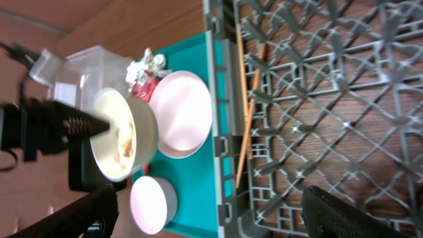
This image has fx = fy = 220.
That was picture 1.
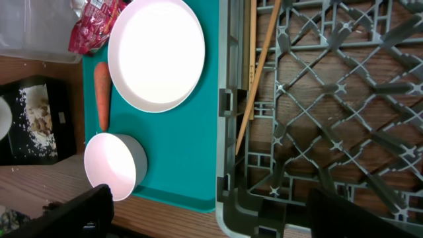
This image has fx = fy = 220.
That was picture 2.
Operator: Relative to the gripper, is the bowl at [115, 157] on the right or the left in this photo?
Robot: Left.
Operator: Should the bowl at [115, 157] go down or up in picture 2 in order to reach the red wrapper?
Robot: Up.
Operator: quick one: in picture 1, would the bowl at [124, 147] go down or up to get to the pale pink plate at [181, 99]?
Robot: Up.
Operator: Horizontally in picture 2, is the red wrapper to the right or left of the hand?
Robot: Left.
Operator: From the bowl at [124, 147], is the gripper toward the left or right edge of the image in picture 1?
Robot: Right.
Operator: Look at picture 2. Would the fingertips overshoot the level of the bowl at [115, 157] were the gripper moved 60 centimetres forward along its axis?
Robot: Yes.
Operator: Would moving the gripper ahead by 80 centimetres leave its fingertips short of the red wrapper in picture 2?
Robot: No.
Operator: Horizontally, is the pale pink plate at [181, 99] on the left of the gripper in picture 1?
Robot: Yes.
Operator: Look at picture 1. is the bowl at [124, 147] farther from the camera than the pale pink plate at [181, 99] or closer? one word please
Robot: Closer.
